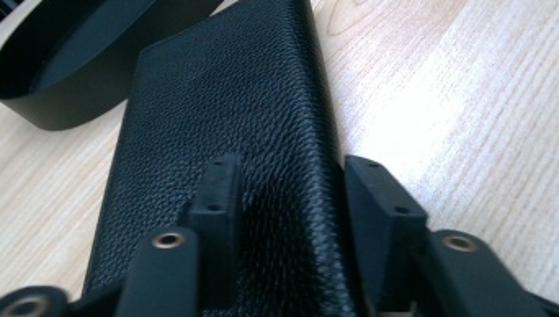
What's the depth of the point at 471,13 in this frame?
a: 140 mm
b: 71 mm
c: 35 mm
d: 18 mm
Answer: a
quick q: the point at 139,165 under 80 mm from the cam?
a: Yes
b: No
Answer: b
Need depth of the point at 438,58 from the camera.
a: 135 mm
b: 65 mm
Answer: a
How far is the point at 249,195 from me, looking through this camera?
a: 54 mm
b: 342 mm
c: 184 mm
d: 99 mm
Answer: d
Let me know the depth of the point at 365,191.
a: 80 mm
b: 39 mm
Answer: a
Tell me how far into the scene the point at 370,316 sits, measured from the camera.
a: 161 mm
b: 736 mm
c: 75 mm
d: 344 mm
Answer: c
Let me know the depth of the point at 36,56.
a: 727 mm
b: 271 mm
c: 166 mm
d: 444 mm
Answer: b
